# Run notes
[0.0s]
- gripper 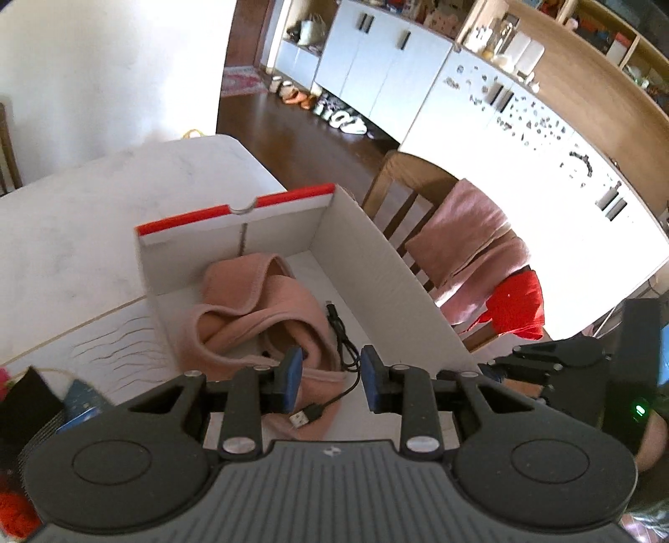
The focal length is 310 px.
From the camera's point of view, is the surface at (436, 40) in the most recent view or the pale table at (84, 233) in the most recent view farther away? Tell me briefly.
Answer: The surface at (436, 40) in the most recent view lies farther out.
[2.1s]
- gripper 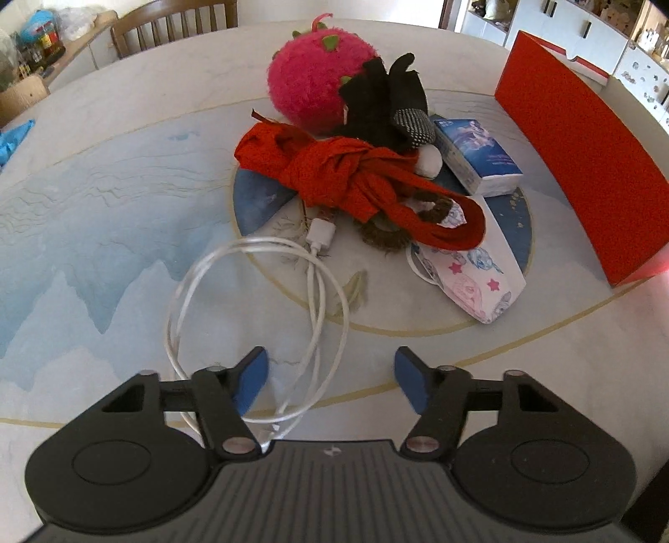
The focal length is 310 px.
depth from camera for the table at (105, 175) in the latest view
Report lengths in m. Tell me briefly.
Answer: It's about 0.23 meters away.
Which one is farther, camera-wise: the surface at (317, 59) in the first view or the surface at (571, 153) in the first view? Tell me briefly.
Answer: It's the surface at (317, 59) in the first view.
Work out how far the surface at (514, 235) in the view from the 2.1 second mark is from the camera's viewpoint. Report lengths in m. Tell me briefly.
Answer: It's about 0.22 meters away.
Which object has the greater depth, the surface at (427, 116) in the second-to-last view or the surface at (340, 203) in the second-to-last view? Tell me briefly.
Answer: The farther one is the surface at (427, 116) in the second-to-last view.
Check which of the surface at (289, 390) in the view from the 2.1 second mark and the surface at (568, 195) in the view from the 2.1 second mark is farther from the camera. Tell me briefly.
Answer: The surface at (568, 195) in the view from the 2.1 second mark lies farther out.
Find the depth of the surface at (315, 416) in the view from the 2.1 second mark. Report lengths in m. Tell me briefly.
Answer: Approximately 0.15 meters.
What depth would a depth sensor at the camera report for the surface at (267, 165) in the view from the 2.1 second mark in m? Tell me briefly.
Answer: 0.20 meters from the camera.
